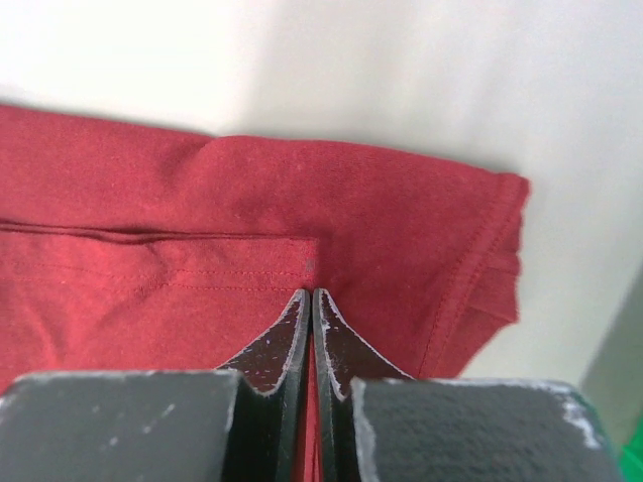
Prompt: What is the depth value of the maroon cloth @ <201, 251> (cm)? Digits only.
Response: 15.7

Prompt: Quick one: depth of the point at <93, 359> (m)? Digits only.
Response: 0.167

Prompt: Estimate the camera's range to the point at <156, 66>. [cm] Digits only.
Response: 16.0

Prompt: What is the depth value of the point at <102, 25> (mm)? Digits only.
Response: 160

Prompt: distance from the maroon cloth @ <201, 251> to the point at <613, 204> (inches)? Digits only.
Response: 6.5

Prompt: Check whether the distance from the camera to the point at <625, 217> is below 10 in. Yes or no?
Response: yes

